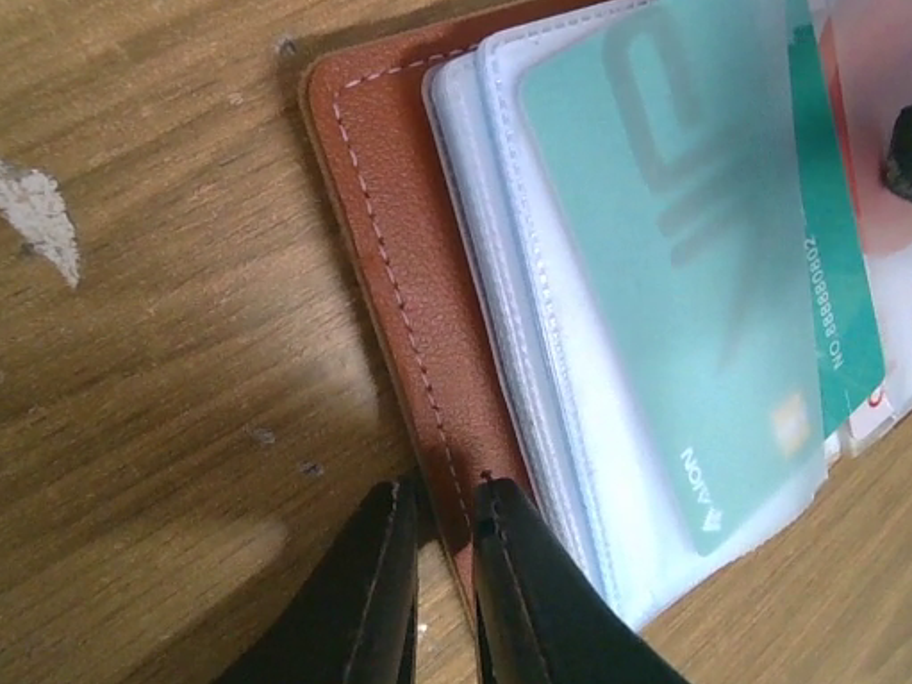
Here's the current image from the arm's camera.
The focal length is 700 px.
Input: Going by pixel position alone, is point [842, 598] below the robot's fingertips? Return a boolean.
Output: true
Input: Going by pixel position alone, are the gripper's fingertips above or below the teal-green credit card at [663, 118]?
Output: below
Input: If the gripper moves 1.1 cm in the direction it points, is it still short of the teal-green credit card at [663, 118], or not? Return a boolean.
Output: true
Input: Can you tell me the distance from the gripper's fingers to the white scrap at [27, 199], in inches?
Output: 2.5
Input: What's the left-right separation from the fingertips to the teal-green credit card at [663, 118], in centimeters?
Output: 2.9 right
